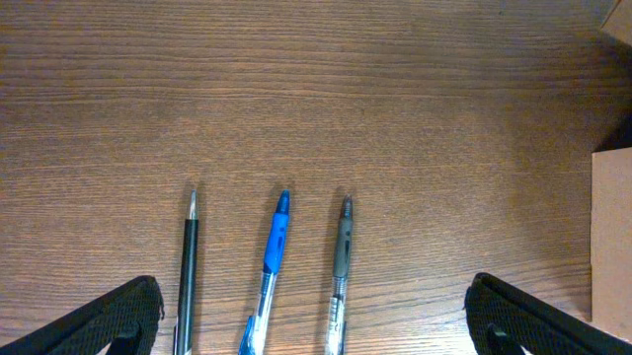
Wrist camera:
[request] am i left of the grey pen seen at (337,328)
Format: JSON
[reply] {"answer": true}
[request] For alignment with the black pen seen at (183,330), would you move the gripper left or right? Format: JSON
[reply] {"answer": "left"}
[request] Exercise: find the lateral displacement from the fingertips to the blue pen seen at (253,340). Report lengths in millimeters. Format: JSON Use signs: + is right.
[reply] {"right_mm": -42}
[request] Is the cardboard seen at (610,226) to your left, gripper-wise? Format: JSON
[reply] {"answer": false}
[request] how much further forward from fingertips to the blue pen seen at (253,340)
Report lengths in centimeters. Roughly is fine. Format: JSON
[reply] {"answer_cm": 7}
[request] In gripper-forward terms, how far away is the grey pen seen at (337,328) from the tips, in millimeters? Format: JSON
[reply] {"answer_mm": 82}
